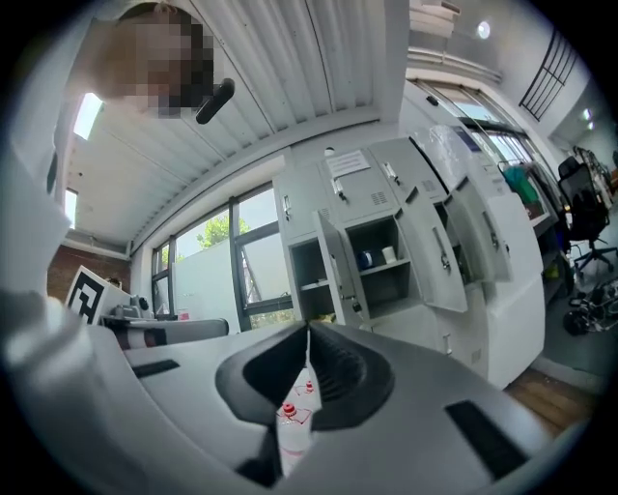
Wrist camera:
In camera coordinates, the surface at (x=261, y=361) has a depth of 62 mm.
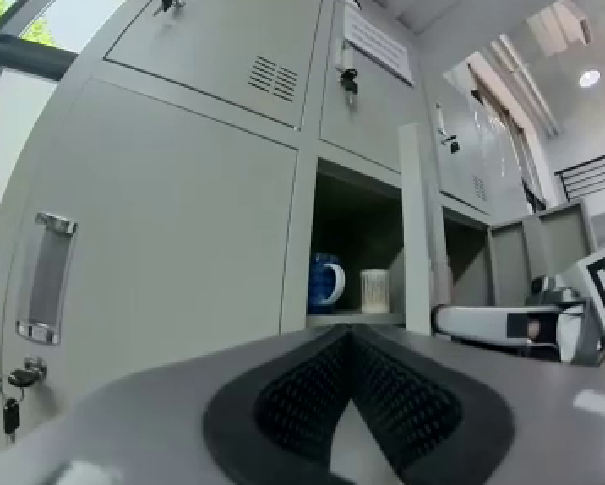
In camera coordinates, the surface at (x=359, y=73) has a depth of 410 mm.
